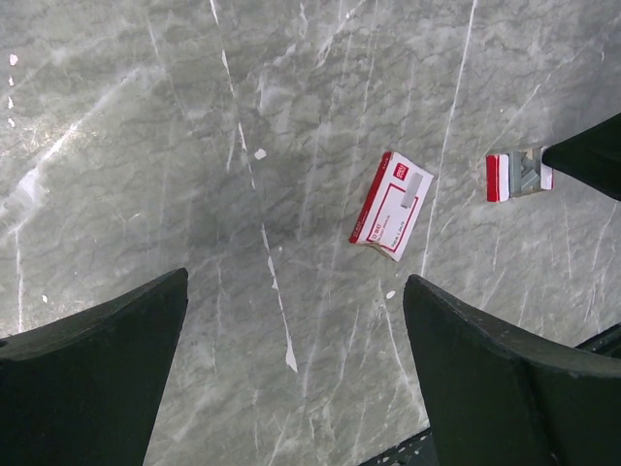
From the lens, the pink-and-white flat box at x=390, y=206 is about 26 centimetres away.
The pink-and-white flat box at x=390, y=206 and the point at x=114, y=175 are 17 centimetres apart.
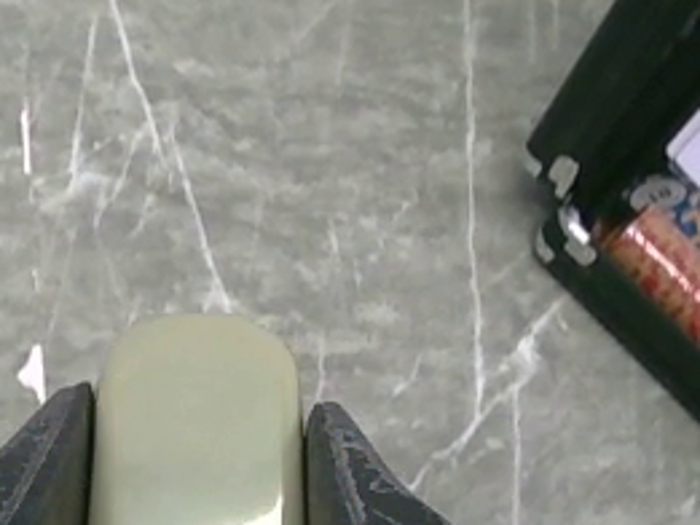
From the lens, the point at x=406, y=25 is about 58 centimetres away.
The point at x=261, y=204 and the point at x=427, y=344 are 10 centimetres apart.
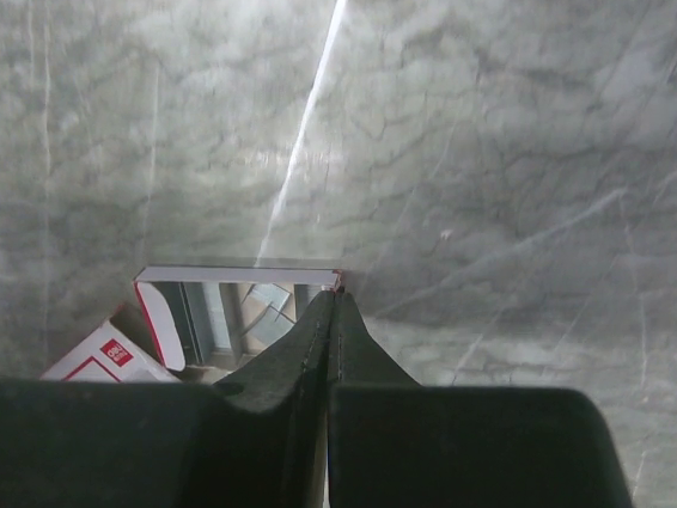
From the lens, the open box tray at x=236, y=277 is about 15 centimetres away.
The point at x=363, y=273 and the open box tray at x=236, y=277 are 4 centimetres apart.
